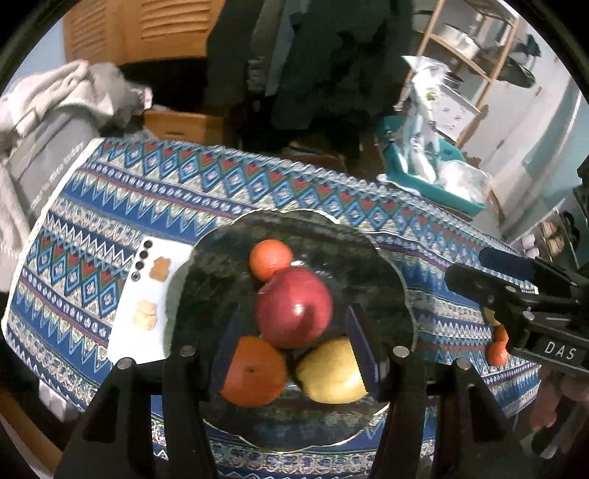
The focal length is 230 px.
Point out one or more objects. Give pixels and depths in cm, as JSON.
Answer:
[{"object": "white phone", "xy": [141, 313], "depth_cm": 19.7}, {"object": "red apple", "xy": [294, 307], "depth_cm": 18.0}, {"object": "patterned worktop", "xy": [331, 199], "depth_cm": 31.8}, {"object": "yellow pear", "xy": [331, 372], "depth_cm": 16.2}, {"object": "small orange", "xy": [270, 258], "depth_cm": 22.7}, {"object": "dark plate", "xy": [206, 280], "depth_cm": 24.2}]

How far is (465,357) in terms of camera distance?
251mm

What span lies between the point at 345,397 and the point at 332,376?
2.4cm

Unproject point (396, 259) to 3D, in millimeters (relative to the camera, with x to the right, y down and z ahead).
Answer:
(139, 15, 281)

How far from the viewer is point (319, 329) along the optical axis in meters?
0.185

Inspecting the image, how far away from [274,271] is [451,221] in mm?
349

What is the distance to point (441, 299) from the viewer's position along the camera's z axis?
0.282 meters

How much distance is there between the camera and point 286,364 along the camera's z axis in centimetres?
20.0

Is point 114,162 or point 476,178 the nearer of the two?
point 114,162

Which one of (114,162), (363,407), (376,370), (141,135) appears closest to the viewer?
(376,370)

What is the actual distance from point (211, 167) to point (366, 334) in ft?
0.972

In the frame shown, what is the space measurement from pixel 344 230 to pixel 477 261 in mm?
339

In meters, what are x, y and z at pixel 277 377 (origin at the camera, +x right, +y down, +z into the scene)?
(-0.013, 0.108, 0.166)

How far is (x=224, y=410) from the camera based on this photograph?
17.1 cm

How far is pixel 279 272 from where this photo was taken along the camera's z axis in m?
0.201

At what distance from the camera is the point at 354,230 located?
24.7 cm

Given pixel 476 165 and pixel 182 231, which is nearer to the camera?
pixel 182 231

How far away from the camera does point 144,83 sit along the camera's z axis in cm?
51.6
